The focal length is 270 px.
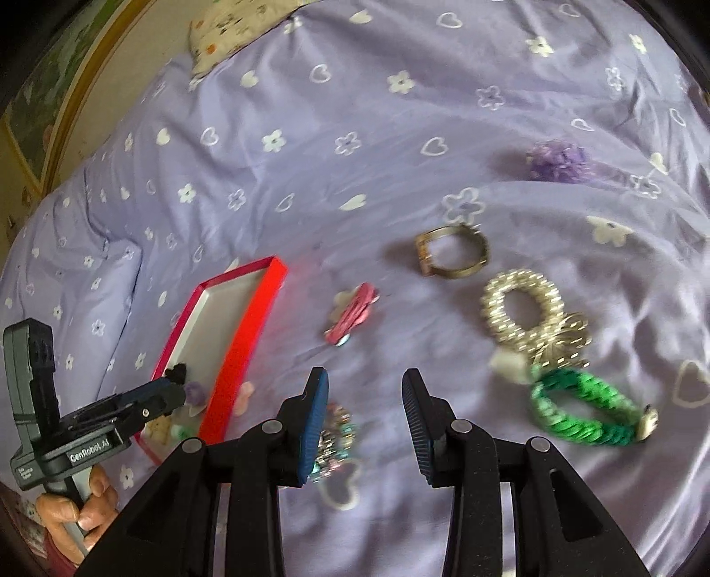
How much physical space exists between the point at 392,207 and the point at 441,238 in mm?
79

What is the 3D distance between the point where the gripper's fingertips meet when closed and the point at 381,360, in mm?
69

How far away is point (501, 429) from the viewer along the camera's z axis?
130 millimetres

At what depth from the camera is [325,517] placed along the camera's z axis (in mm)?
134

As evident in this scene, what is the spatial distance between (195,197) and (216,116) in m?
0.181

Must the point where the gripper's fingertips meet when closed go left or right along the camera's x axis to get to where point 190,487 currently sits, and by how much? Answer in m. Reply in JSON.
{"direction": "left", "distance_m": 0.045}

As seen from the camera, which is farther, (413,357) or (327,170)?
(327,170)

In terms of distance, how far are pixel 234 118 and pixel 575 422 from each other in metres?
0.612

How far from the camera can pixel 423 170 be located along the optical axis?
0.307m

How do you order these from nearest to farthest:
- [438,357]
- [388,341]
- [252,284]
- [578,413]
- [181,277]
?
[578,413] < [438,357] < [388,341] < [252,284] < [181,277]

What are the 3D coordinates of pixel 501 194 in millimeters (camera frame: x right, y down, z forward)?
(134, -105, 222)

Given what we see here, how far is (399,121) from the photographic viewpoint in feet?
1.162

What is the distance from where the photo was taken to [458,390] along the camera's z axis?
0.158 m

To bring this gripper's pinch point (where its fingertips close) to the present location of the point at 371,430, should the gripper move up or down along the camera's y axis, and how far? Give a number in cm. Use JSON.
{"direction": "down", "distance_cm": 4.7}

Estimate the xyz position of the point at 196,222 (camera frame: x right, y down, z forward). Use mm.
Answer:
(-354, -176, 493)

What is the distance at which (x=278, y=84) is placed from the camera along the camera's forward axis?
14.05 inches

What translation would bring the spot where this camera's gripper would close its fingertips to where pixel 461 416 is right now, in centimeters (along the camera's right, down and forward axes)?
(5.9, 3.1, 1.8)

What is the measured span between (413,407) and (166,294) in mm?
609

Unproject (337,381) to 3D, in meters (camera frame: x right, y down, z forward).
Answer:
(-0.018, 0.059, 0.204)

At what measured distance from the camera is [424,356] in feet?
0.598

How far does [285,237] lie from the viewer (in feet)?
1.195

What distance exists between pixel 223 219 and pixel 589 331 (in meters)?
0.576

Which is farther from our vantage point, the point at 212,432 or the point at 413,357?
the point at 212,432

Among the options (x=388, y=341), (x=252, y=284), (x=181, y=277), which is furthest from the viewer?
(x=181, y=277)

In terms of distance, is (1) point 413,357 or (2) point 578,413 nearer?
(2) point 578,413

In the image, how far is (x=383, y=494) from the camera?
0.135m

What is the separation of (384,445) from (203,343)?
0.304 meters
